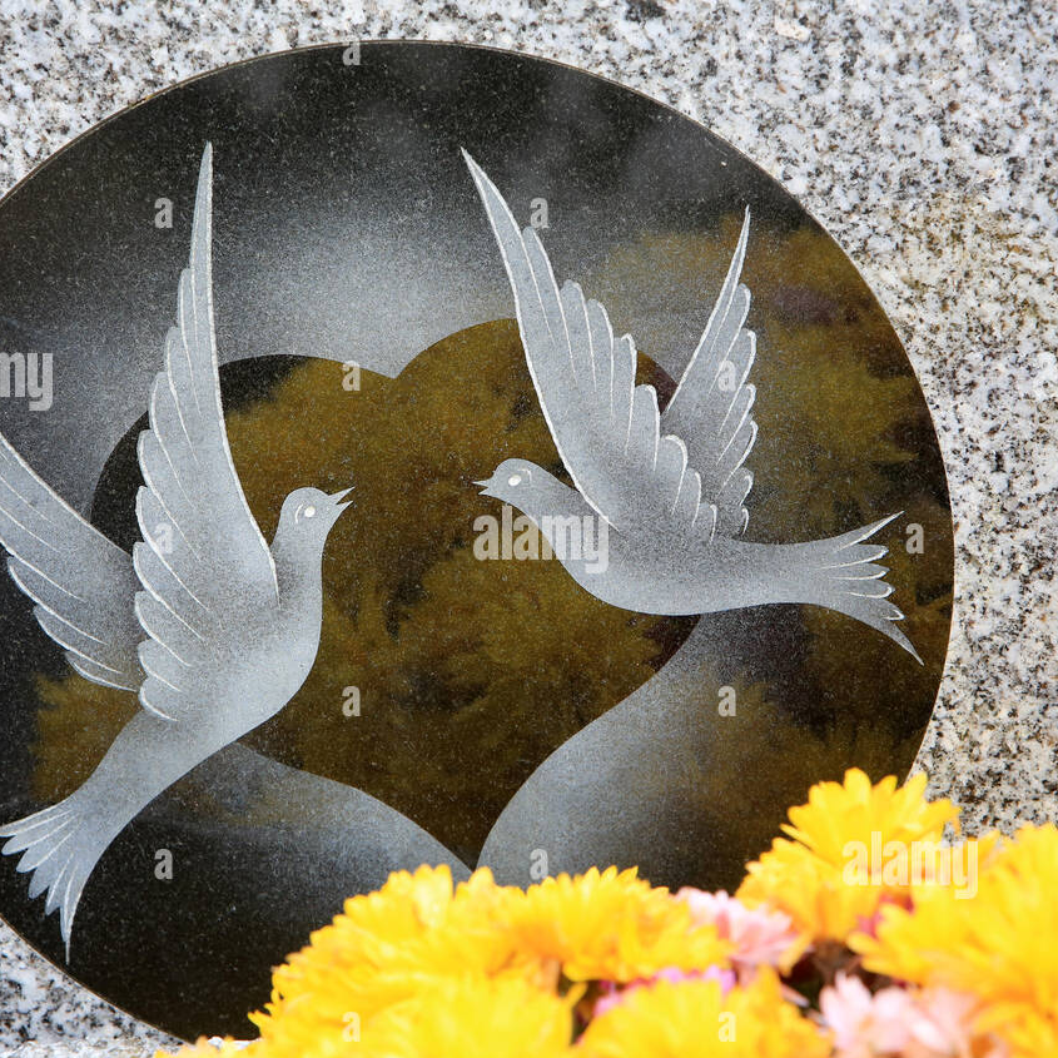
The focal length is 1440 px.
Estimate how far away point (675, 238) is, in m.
0.38
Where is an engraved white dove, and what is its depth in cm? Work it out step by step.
Pixel: (165, 595)
Opposite edges: (68, 953), (210, 145)
Apparent size = sqrt((210 - 68)^2 + (953 - 145)^2) = 820 px
Real size ≈ 21.9 cm
Depth = focal length * real size / apparent size = 1440 * 21.9 / 820 = 38.5 cm
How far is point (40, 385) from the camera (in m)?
0.38
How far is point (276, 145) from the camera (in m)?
0.38
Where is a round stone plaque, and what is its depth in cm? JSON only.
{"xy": [382, 515], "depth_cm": 38.6}
